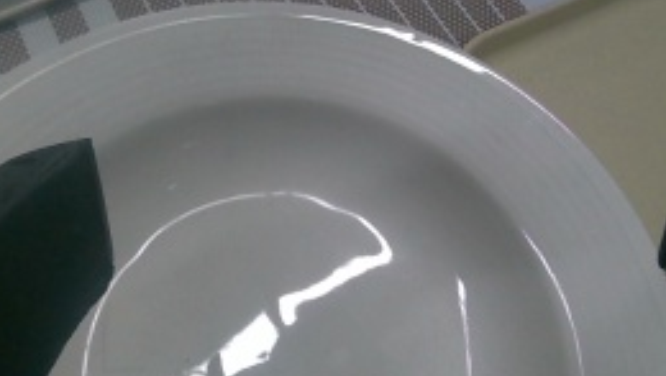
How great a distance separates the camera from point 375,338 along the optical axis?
0.16 m

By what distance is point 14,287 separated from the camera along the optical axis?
67 millimetres

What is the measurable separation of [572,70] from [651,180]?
0.05 m

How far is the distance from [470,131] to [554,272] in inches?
1.92

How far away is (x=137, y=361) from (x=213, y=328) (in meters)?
0.02

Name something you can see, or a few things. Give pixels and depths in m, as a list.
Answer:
- white round plate (347, 287): 0.168 m

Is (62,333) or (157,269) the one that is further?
(157,269)

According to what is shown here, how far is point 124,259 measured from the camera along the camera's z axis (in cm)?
16.4

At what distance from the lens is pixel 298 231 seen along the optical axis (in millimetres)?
174

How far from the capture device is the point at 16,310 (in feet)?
0.22

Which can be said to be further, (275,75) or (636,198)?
(636,198)

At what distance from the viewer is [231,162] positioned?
0.573 feet

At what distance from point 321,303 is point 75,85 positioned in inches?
3.68

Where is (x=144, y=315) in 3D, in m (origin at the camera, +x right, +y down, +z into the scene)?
(-0.053, 0.037, 0.158)

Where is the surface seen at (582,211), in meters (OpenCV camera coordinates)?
(0.072, 0.007, 0.158)

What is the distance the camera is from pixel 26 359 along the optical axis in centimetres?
7.0

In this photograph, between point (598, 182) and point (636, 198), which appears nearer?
point (598, 182)

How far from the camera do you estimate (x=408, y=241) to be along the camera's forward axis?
17.4 cm
